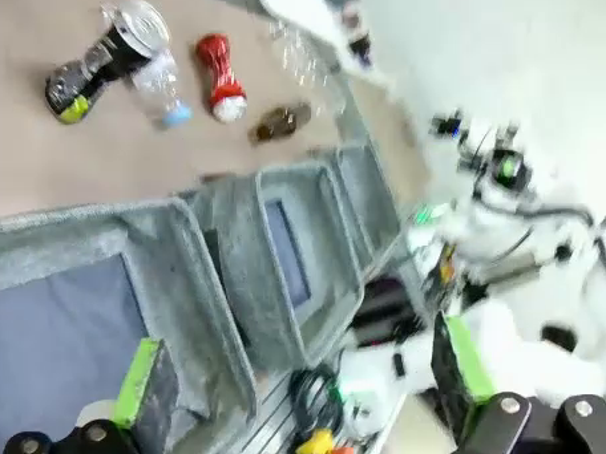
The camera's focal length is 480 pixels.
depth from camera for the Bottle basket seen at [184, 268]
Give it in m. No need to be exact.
The camera is 0.45 meters from the Bottle basket seen at [184, 268].
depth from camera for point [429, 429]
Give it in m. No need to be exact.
The camera is 1.21 meters from point [429, 429].
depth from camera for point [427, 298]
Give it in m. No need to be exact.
The camera is 2.05 meters from point [427, 298].
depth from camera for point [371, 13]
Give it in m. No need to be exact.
The camera is 3.24 meters from point [371, 13].
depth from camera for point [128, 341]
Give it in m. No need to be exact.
The camera is 0.40 meters from point [128, 341].
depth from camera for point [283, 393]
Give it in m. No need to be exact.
The camera is 0.86 meters from point [283, 393].
